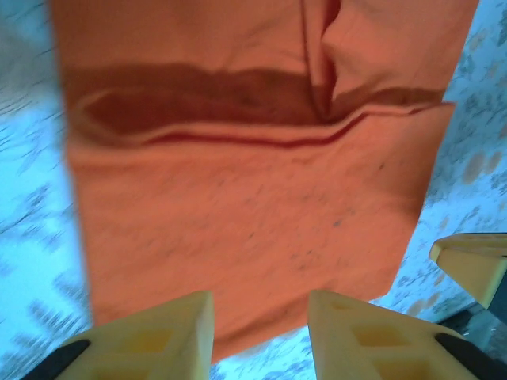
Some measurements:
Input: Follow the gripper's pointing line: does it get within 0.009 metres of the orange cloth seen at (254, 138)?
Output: no
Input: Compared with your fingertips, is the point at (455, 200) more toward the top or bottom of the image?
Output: top
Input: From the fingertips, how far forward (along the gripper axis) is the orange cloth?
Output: about 0.100 metres
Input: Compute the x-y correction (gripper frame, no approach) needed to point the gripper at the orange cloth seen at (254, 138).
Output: 0.003 metres left, 0.022 metres up
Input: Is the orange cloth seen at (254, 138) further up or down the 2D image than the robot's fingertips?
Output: up
